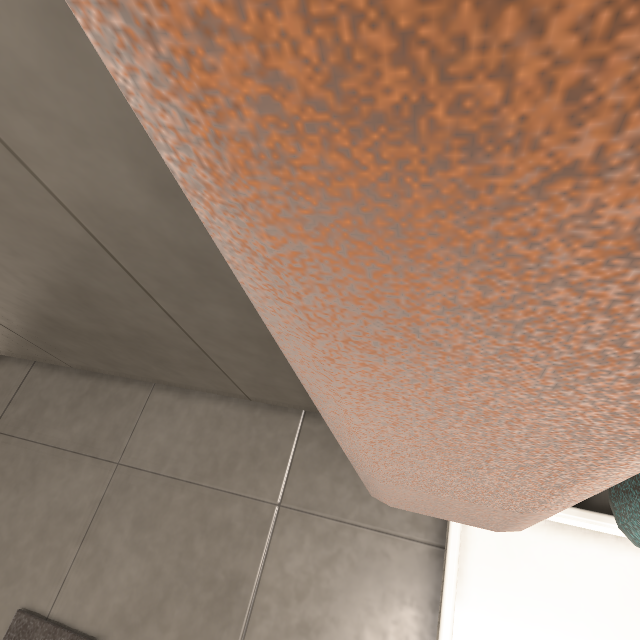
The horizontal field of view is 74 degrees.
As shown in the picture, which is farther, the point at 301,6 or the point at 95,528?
the point at 95,528

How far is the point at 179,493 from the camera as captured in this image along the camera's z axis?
135.5 centimetres

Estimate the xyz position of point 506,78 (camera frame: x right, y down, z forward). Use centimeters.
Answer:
(4.4, -5.7, 9.9)

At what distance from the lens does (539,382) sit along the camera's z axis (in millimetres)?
226

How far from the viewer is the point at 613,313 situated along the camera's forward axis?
0.533 ft

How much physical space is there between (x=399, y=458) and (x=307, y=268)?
1.085 ft

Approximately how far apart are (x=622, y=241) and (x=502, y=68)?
0.232 feet

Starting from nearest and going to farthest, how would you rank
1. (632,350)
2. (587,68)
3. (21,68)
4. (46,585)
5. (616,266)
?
(587,68) < (616,266) < (632,350) < (21,68) < (46,585)

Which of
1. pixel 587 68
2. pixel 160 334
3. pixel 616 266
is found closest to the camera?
pixel 587 68

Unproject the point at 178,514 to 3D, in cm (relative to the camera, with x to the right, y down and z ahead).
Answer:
(-44.1, 60.6, 132.2)

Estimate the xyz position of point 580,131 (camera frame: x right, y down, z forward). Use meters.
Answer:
(0.065, -0.047, 0.106)

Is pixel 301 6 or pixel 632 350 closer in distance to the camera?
pixel 301 6

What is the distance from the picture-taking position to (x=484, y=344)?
0.206 meters

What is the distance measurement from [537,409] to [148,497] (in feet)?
4.614

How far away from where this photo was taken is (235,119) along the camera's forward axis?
0.128m

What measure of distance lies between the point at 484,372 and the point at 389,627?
1.125 m

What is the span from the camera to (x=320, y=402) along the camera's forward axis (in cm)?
37.9

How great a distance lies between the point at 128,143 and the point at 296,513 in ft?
3.550

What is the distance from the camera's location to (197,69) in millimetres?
117

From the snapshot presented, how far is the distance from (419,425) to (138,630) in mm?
1286

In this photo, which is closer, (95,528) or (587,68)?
(587,68)

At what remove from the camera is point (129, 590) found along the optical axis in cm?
123.7

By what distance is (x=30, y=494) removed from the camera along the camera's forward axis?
1.460 m
